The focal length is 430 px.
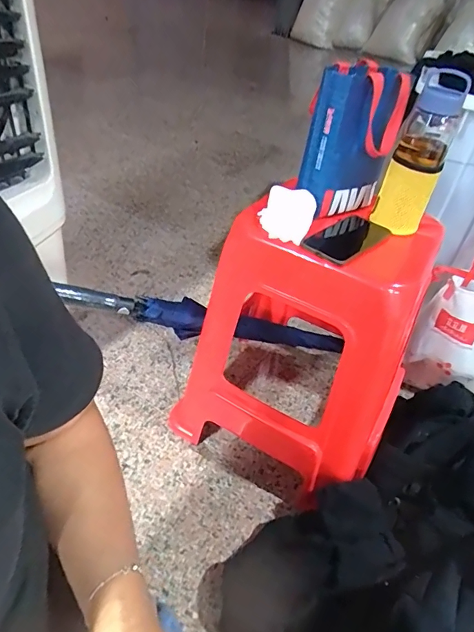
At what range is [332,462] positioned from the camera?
773mm

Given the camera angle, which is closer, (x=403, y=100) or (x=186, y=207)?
(x=403, y=100)

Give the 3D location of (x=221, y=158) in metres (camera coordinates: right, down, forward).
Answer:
(-0.075, -0.745, 2.026)

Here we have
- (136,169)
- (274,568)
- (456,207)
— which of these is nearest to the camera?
(274,568)

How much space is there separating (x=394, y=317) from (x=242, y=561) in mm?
485

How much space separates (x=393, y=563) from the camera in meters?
0.648

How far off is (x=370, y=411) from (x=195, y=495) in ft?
1.222

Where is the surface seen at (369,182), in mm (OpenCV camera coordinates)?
(217, -219, 705)

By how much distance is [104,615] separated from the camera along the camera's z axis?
257 mm

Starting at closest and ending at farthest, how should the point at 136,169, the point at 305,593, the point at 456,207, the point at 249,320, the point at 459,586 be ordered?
the point at 459,586 < the point at 305,593 < the point at 249,320 < the point at 456,207 < the point at 136,169

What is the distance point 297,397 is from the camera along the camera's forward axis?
1.031 meters

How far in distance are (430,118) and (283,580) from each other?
72.8 centimetres

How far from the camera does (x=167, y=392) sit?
100.6 cm

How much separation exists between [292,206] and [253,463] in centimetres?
53.5

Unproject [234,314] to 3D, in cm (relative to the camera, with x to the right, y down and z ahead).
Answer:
(-0.4, -0.3, 76.8)

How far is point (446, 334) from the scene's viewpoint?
96.5cm

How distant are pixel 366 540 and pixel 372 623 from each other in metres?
0.145

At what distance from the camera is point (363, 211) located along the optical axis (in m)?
0.746

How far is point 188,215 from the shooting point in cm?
156.8

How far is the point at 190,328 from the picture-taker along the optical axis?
84.7 centimetres

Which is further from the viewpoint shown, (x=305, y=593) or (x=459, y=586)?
(x=305, y=593)

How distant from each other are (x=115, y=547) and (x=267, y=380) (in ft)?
2.625
